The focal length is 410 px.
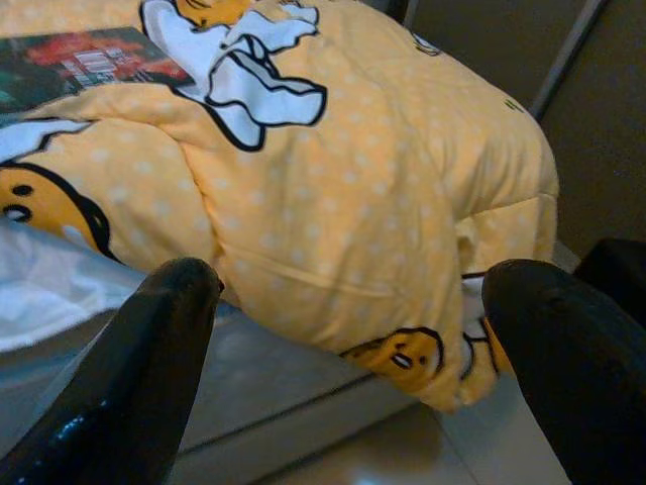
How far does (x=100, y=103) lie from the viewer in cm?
31.7

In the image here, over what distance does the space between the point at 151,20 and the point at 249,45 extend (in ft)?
0.49

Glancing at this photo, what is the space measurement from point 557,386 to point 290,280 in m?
0.24

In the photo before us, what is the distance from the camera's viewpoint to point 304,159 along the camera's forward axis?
332 millimetres

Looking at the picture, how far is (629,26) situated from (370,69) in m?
0.77

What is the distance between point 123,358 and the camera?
2.42 inches

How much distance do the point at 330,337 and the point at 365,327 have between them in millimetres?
32

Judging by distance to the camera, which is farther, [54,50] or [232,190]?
[54,50]

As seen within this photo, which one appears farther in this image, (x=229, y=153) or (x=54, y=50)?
(x=54, y=50)

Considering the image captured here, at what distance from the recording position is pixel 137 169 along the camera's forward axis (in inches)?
11.02

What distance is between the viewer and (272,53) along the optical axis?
1.317ft

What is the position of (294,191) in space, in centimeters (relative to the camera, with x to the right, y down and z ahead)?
(-2.2, -3.8, 31.7)

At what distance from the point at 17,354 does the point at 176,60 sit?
0.29 metres

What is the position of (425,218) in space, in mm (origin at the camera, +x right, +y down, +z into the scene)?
(91, -20, 362)

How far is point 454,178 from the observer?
15.67 inches

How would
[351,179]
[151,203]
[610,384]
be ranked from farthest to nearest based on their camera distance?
[351,179], [151,203], [610,384]

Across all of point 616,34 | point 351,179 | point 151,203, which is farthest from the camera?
point 616,34

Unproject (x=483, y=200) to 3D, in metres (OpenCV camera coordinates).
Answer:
(0.168, -0.042, 0.423)

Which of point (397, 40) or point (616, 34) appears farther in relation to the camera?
point (616, 34)

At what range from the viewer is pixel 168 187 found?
0.28 m

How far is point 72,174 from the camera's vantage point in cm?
26.5

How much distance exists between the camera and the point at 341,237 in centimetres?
32.3

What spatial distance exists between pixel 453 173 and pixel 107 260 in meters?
0.31
